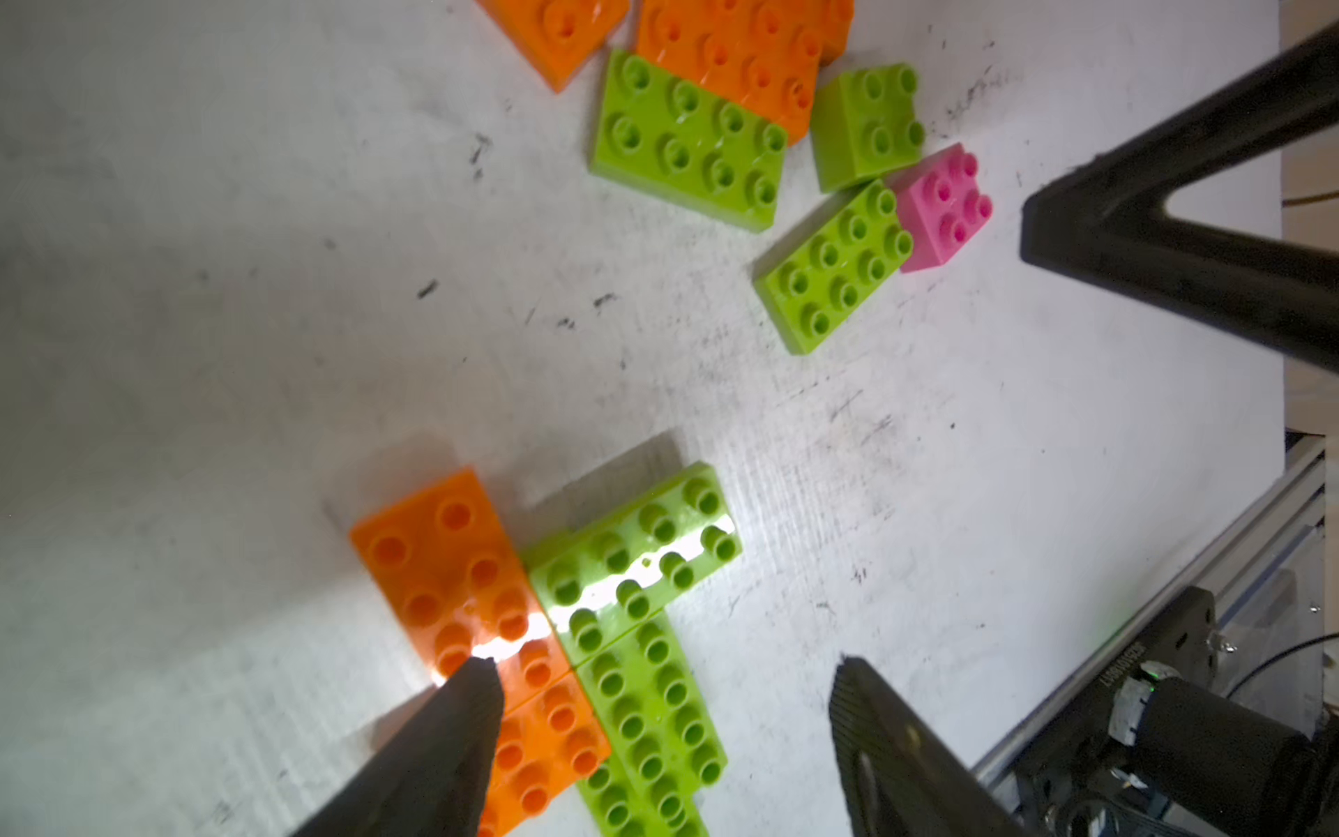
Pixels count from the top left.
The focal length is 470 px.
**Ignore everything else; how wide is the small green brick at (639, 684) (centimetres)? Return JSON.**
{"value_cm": 3.2}

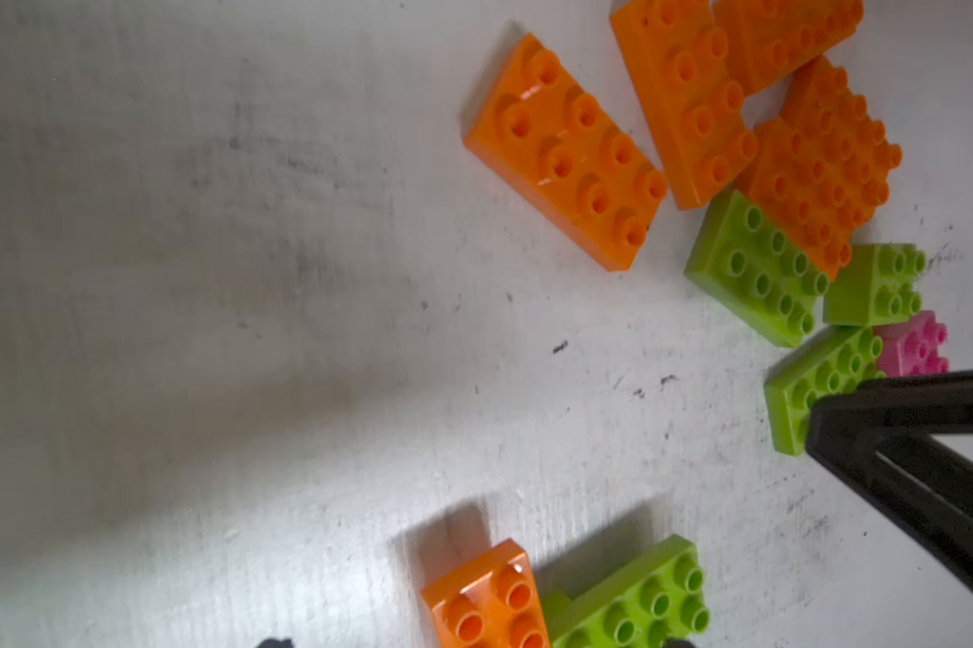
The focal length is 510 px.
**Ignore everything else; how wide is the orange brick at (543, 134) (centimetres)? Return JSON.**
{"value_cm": 3.5}

